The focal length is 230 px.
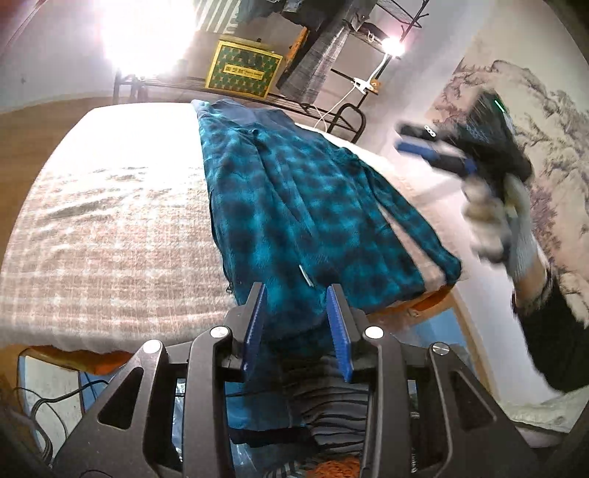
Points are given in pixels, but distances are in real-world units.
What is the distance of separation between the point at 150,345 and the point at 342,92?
199.8 centimetres

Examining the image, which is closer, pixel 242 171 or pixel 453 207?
pixel 242 171

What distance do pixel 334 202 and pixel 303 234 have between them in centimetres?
16.5

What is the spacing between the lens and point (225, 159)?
376mm

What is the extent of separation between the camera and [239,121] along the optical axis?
0.564 meters

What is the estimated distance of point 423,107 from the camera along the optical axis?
4.162ft

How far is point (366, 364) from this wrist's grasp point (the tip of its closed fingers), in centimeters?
6.9

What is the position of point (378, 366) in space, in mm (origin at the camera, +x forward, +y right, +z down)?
(62, 28, 44)

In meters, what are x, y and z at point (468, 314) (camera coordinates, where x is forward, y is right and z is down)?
(1.048, 1.106, 0.508)

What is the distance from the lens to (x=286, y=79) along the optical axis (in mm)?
978

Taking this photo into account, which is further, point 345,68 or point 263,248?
point 345,68

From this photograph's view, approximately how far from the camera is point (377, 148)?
172.3 centimetres

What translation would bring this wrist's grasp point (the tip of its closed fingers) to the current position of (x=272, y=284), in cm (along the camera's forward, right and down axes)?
(13.9, -2.5, 2.6)

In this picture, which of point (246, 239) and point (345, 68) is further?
point (345, 68)

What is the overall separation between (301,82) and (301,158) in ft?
2.246

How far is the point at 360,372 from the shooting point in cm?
6.6

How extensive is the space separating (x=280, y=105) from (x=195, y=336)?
1276mm

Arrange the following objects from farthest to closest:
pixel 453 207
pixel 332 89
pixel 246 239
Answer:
pixel 332 89, pixel 453 207, pixel 246 239

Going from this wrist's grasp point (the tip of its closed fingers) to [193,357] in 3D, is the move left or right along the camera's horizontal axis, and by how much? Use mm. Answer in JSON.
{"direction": "left", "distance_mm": 34}

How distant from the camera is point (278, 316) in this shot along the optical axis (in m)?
0.253

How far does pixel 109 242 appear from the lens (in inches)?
9.49

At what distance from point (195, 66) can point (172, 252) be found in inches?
44.37

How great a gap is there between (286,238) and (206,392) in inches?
10.82

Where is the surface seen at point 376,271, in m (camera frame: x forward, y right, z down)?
(0.382, 0.146, 0.066)

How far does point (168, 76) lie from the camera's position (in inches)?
32.14

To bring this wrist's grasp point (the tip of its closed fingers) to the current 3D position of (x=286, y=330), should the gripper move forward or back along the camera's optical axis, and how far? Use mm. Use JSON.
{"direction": "forward", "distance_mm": 121}

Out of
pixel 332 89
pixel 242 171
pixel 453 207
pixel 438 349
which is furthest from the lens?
pixel 332 89
